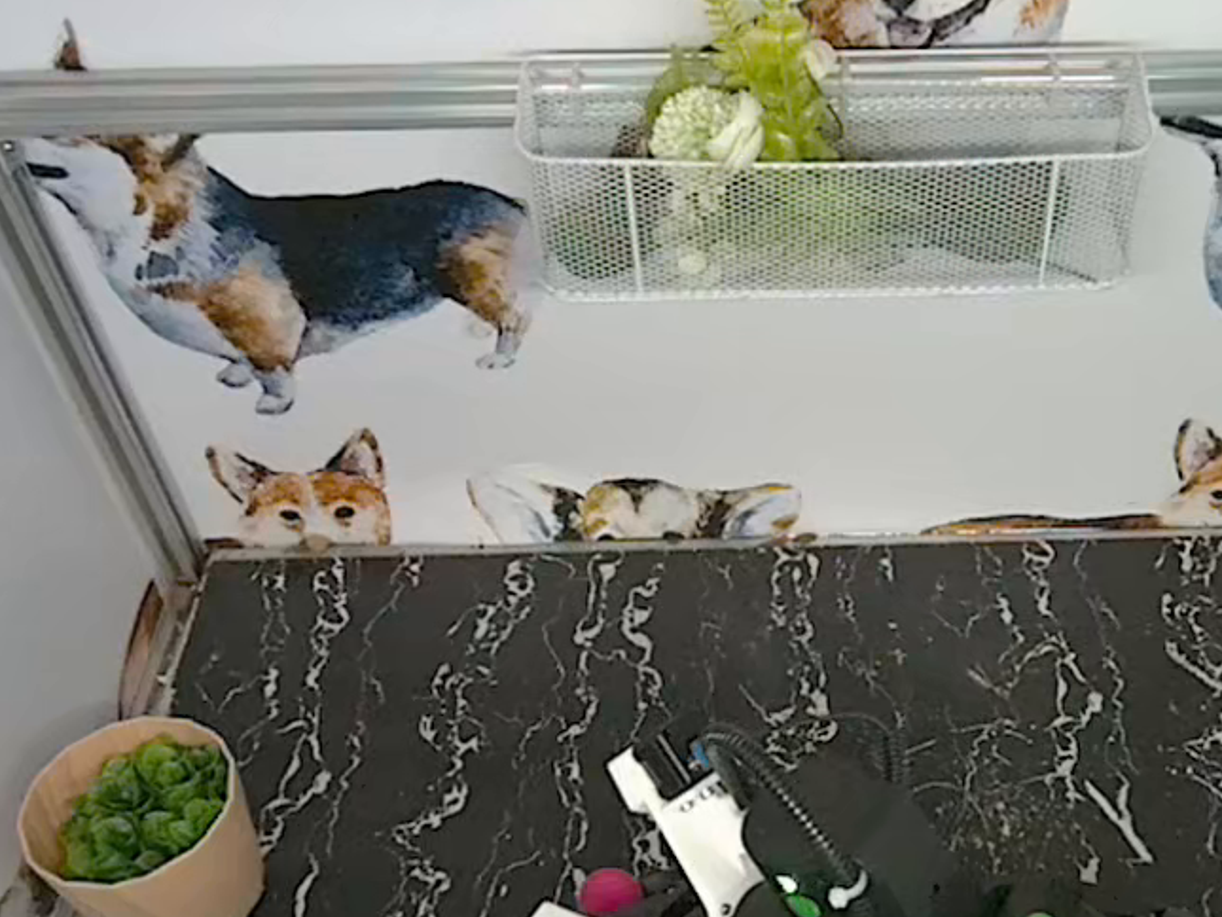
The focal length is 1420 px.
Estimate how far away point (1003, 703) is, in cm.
113.4
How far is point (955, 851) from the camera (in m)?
1.042
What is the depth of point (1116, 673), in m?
1.154
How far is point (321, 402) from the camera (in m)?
1.158
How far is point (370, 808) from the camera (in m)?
1.070
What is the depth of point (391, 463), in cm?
124.0
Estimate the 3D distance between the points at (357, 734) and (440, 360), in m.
0.306
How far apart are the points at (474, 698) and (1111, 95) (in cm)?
65.1
